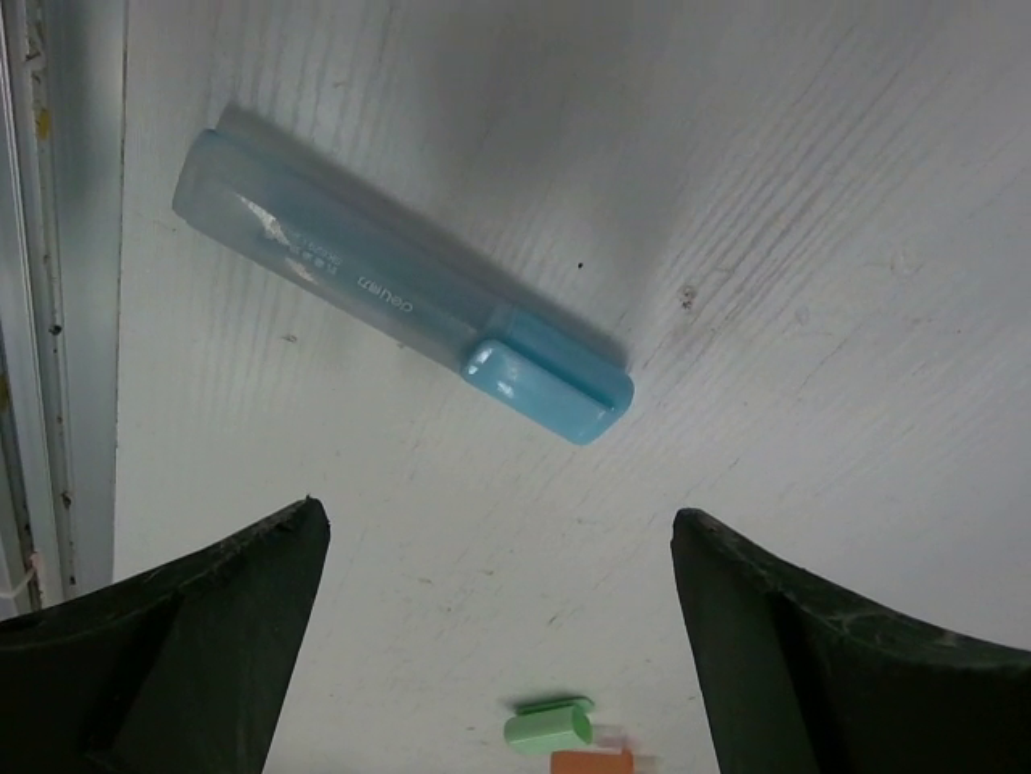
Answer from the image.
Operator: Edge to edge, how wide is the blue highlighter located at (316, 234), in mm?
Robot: approx. 22mm
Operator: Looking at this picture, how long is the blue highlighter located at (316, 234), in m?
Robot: approx. 0.12m
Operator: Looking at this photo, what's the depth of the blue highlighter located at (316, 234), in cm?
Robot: approx. 14cm
